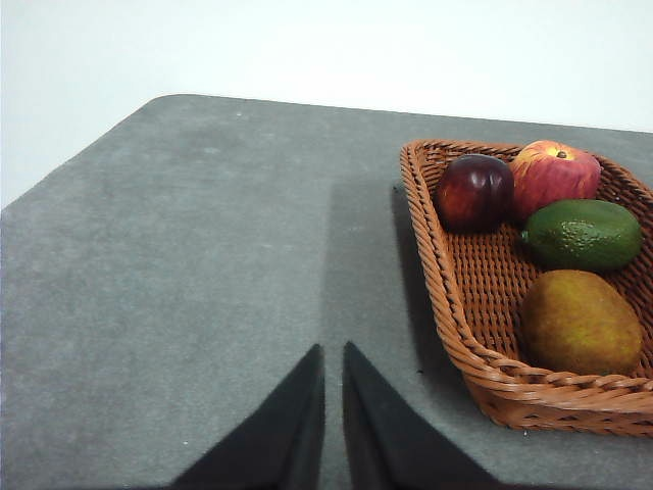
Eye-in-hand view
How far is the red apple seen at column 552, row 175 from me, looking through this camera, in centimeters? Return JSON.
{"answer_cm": 36.0}
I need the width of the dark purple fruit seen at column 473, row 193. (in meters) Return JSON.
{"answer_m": 0.061}
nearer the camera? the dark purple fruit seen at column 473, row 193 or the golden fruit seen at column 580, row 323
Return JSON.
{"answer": "golden fruit"}
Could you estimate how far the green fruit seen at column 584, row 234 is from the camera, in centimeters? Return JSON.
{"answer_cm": 32.2}
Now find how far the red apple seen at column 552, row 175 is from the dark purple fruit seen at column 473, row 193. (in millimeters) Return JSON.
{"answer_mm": 62}
